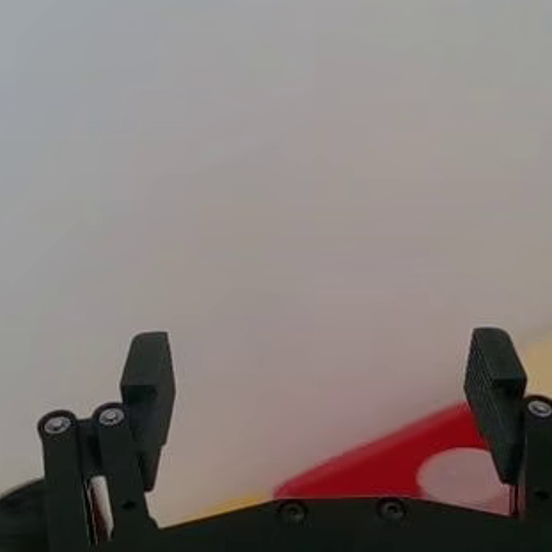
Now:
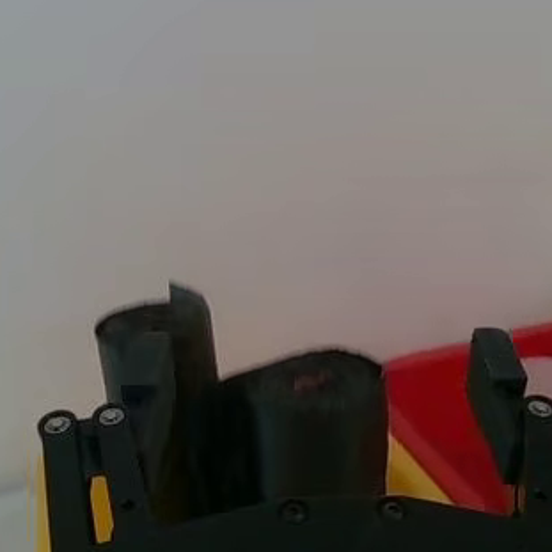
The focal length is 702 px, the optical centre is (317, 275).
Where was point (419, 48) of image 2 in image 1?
[267, 118]
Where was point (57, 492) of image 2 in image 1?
on the gripper
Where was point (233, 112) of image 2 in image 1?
[81, 217]
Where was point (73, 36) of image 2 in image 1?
out of view
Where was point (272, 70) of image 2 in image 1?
[115, 167]
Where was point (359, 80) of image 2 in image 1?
[210, 161]
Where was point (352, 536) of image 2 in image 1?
on the gripper
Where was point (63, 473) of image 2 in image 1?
on the gripper
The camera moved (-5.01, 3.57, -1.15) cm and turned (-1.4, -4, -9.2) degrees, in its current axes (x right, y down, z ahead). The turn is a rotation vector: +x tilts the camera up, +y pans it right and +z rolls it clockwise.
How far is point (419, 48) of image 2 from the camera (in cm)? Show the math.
Match in image 1: (267, 118)
Lens distortion: small
With the camera's turn undone = (267, 118) rotated by (1.4, 4, 9.2) degrees = (343, 98)
Shift in x = 343 - 419 = -76 px
Pixels from centre = 343 - 317 = 26 px
Depth = (focal length × move right - pixels from centre × move ahead) / shift = (702 × (-5.01) - 26 × (-1.15)) / (-76) = (-3517.02 - (-29.9)) / (-76) = -3487.12 / (-76) = 45.9 cm
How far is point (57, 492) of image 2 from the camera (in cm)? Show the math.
Match in image 1: it moves with the camera, so can't triangulate
Depth ≈ 13.9 cm
